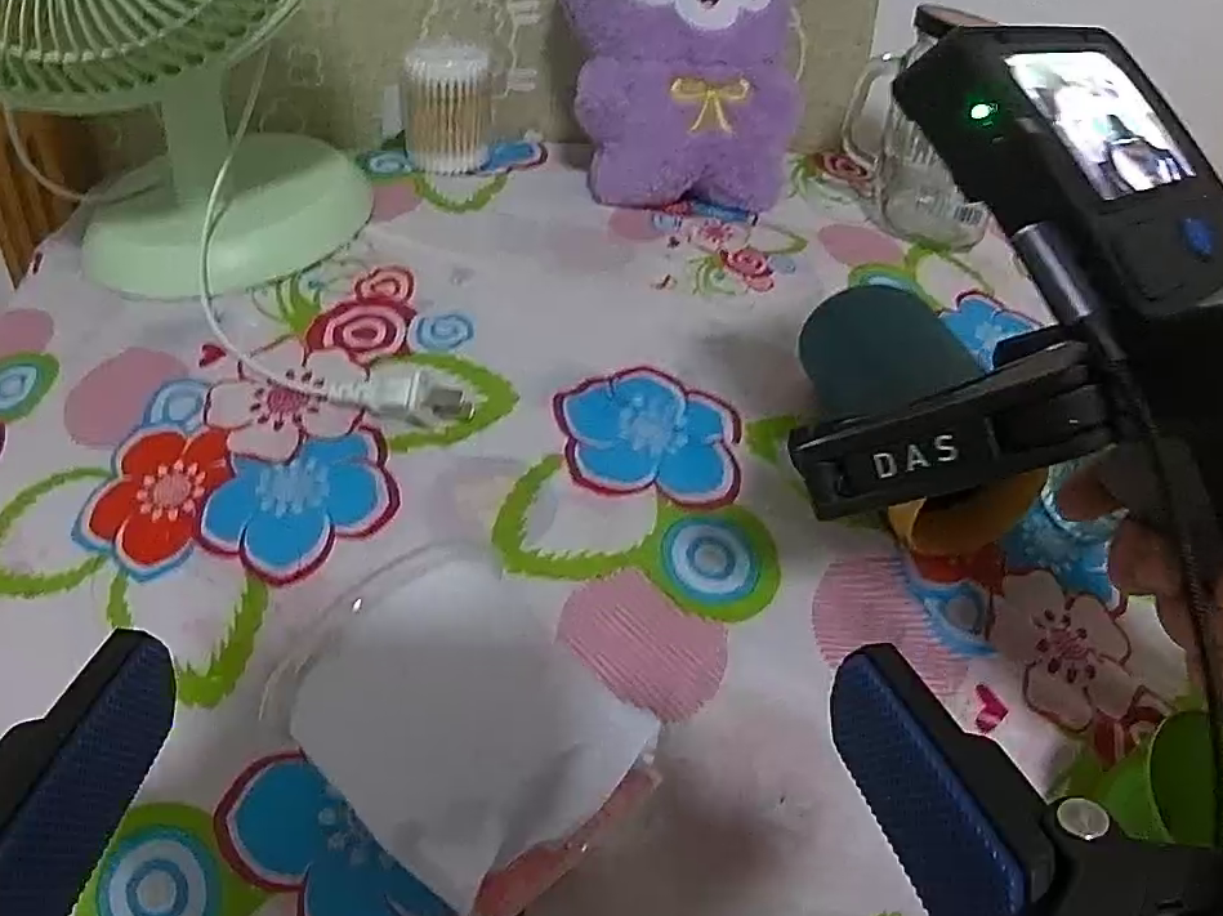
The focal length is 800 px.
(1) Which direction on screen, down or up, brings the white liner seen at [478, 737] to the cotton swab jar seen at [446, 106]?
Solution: Up
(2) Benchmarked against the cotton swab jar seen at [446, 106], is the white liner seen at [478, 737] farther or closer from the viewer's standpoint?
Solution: Closer
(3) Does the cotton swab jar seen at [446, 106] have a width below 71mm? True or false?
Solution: True
